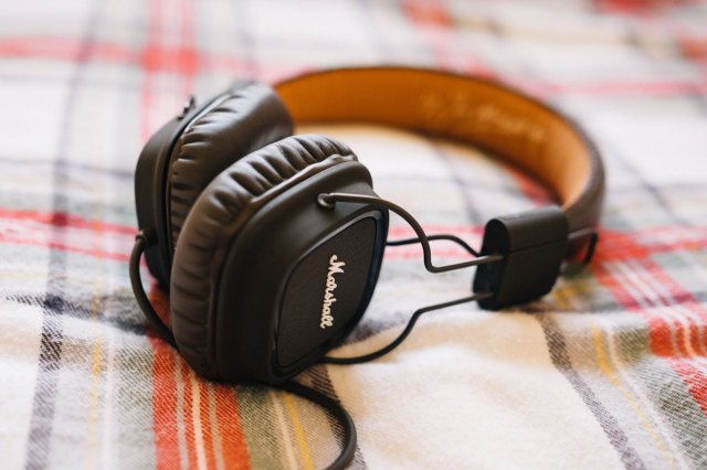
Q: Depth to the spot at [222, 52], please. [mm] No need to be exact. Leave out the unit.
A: 583
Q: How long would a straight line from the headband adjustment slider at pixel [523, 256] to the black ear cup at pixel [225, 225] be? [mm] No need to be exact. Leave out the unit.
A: 115
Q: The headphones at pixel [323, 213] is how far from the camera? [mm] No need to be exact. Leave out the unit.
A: 332
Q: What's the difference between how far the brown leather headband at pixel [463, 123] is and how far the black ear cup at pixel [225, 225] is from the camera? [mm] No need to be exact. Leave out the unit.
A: 210
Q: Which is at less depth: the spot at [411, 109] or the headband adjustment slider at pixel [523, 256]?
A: headband adjustment slider at pixel [523, 256]
